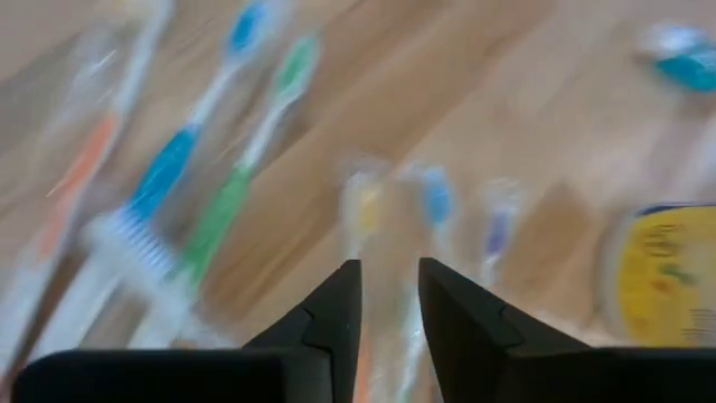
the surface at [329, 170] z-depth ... 181 mm.
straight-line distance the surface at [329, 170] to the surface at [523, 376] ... 141 mm.
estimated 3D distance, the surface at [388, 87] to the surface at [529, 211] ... 122 mm.
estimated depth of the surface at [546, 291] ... 239 mm.
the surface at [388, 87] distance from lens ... 194 mm.
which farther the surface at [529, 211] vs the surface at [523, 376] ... The surface at [529, 211].
